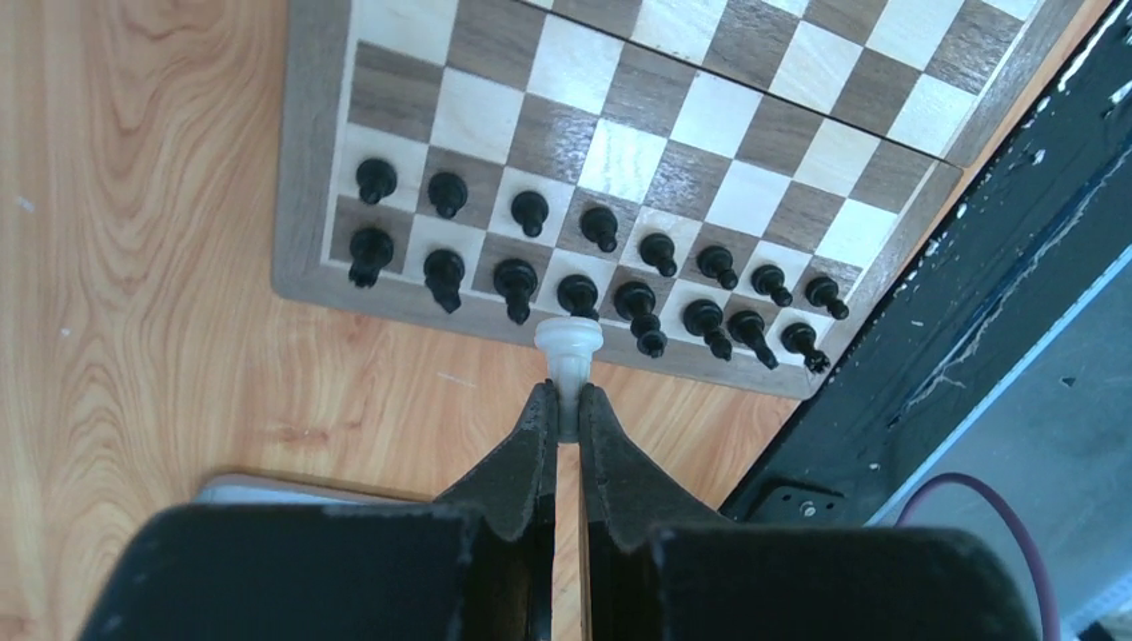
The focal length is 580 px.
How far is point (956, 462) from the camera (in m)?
0.422
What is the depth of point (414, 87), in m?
0.213
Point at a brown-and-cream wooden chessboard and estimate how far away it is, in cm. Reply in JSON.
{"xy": [768, 126], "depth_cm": 24.0}
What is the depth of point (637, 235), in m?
0.261
